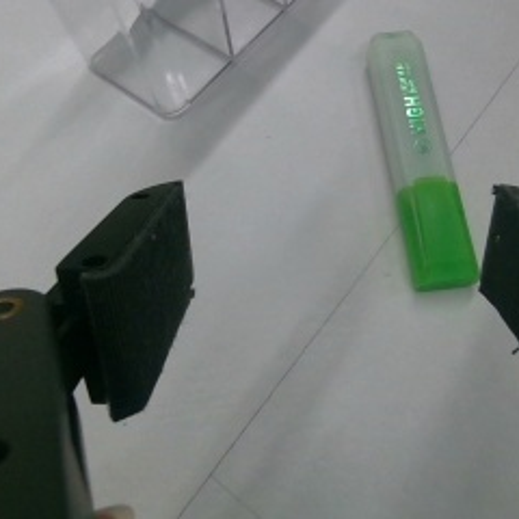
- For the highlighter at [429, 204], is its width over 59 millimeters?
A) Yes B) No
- B
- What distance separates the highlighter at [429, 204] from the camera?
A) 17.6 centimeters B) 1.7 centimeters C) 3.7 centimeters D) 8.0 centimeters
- A
